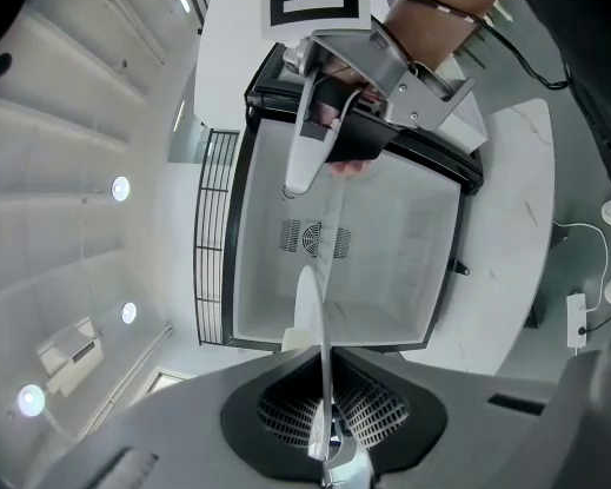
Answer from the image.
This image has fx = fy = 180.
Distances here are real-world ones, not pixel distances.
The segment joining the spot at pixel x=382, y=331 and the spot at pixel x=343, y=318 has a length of 10 cm.
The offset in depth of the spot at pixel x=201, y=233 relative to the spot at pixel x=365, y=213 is 371 cm.
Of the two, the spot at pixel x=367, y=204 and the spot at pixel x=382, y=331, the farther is the spot at pixel x=367, y=204.
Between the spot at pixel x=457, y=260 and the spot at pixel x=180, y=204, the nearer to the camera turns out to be the spot at pixel x=457, y=260.
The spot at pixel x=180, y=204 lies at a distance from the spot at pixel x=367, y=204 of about 489 cm.
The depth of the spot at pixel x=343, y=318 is 41 cm.
